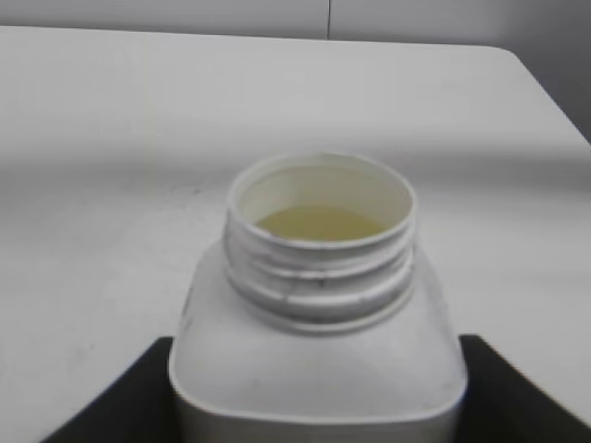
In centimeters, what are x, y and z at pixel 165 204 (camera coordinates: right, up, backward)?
(-7.4, 1.0, -31.8)

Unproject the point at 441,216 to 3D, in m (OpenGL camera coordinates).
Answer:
(0.084, 0.003, -0.317)

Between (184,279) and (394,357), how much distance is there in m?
0.183

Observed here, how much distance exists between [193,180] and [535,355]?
210 mm

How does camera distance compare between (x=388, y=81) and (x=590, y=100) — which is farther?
(x=590, y=100)

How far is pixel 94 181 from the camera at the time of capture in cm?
33.7

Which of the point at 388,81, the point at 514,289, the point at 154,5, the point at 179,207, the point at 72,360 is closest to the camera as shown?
the point at 72,360

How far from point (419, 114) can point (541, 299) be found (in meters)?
0.208

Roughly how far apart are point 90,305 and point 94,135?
174mm

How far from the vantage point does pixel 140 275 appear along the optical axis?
0.267 meters

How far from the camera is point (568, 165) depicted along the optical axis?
14.76 inches

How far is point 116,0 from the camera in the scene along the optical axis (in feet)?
1.892

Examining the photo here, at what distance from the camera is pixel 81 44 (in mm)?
541

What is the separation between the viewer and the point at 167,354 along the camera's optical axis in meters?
0.110

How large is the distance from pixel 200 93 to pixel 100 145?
10.8 cm

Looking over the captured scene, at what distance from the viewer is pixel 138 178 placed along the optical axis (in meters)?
0.341

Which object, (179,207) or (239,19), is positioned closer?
(179,207)

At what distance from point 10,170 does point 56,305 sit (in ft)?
0.447

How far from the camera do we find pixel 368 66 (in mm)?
517

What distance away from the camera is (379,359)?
95mm

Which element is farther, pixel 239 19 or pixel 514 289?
pixel 239 19

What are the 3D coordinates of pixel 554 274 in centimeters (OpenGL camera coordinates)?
(12.9, -2.7, -27.8)

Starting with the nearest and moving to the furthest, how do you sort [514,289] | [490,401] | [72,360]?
[490,401], [72,360], [514,289]
